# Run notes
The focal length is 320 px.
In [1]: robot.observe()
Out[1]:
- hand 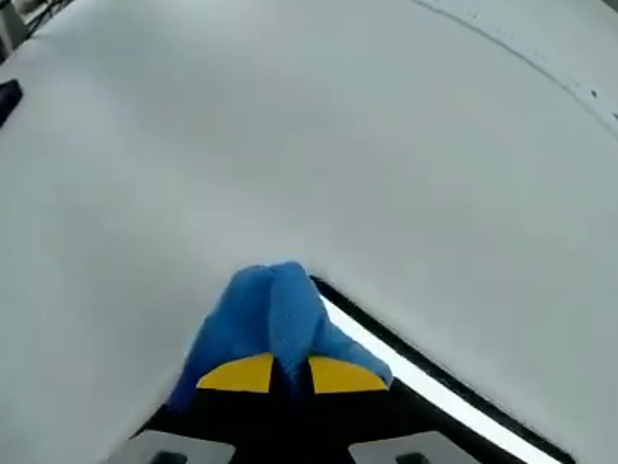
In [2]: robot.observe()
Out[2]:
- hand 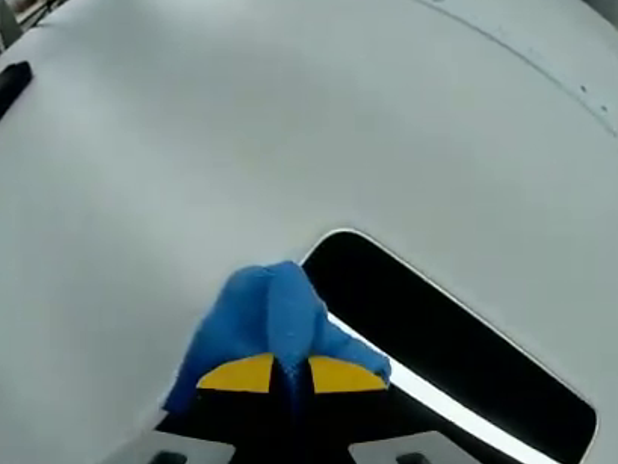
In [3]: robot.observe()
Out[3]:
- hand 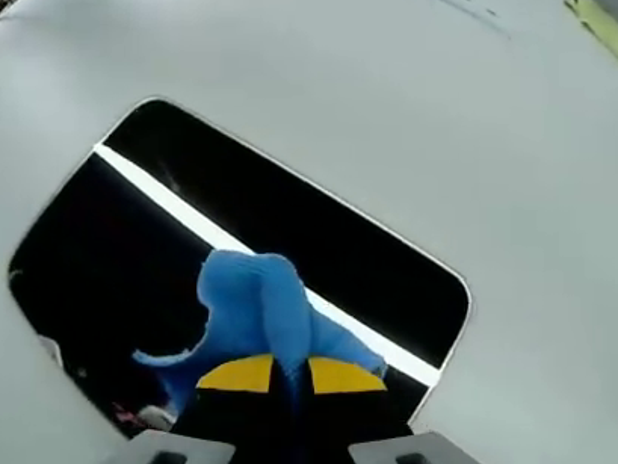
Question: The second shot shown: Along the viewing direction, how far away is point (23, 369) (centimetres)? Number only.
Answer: 12.4

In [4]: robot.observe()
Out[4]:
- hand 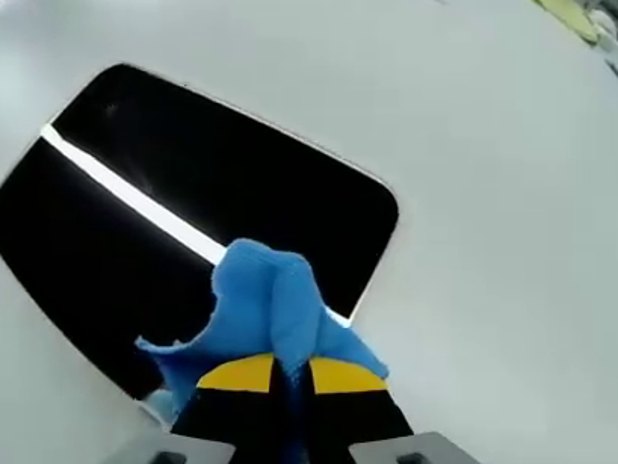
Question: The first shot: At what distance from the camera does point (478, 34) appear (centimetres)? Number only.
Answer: 22.7

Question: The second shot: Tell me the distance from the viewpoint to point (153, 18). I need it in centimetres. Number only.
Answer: 24.6

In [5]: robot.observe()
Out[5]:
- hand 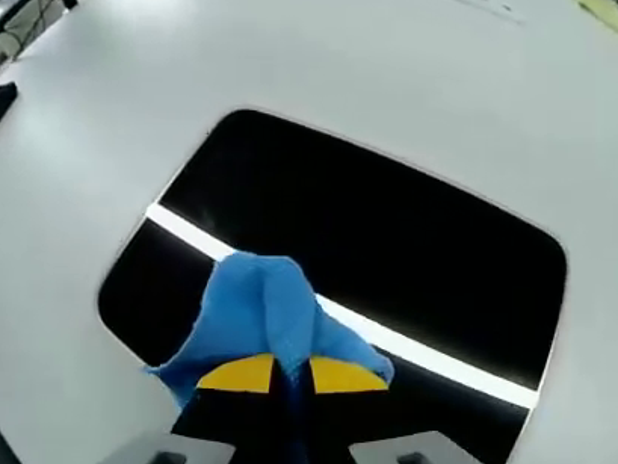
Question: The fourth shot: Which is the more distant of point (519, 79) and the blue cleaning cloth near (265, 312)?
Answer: point (519, 79)

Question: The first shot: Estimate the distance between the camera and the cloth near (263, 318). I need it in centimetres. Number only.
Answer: 11.7

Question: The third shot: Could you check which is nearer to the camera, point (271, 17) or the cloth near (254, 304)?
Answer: cloth near (254, 304)

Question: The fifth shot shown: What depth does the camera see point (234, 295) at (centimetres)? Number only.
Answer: 12.2

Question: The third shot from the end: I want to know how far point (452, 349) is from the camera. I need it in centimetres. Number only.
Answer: 13.6

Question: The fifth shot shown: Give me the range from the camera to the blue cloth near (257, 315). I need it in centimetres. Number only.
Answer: 11.8

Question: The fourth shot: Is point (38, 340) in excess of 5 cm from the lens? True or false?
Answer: true

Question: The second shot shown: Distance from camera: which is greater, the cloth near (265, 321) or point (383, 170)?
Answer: point (383, 170)

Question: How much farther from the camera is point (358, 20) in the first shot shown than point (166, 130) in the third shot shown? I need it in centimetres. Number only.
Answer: 6.1

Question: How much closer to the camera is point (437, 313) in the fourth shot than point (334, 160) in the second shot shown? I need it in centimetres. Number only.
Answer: 2.9

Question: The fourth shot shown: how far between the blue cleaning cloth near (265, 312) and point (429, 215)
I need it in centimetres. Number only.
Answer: 10.7

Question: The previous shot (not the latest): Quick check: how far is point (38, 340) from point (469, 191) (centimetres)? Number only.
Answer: 26.7

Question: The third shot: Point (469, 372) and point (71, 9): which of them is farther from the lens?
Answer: point (71, 9)

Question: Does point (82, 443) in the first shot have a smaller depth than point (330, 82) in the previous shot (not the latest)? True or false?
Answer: true

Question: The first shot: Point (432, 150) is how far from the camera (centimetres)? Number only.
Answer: 18.0

